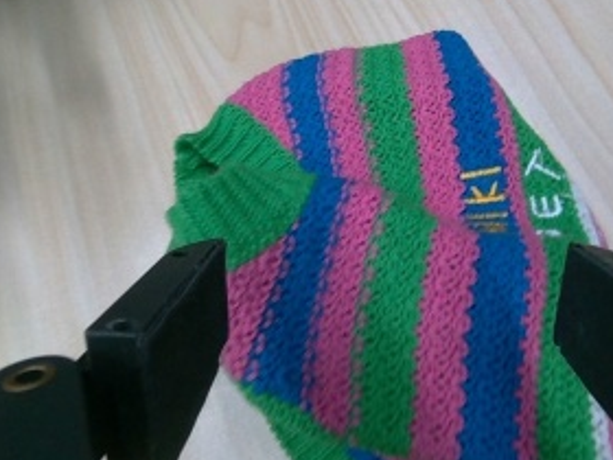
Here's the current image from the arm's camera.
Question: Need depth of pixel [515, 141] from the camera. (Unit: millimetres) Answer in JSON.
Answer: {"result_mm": 162}

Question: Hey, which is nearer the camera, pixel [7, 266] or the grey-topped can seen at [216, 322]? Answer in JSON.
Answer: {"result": null}

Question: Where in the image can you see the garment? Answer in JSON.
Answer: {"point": [408, 299]}

